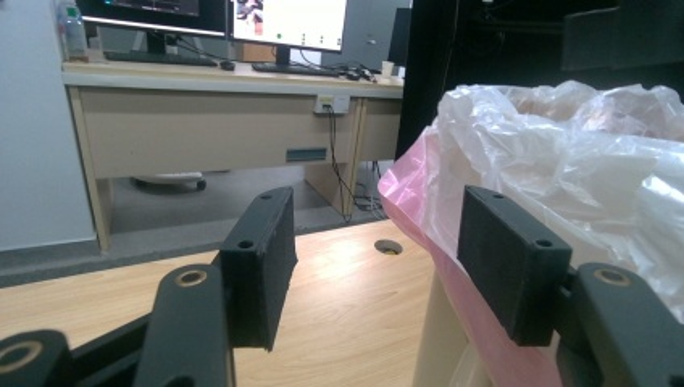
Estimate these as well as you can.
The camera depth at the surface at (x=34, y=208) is 1214 millimetres.
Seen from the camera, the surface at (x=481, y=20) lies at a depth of 1374 millimetres.
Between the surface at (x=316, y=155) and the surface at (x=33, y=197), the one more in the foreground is the surface at (x=33, y=197).
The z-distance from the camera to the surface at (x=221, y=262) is 75 millimetres.
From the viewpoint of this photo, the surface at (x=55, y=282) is 426 millimetres away.
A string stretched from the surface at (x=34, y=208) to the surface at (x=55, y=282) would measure 1071 millimetres.
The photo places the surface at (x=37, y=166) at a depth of 1167 millimetres.
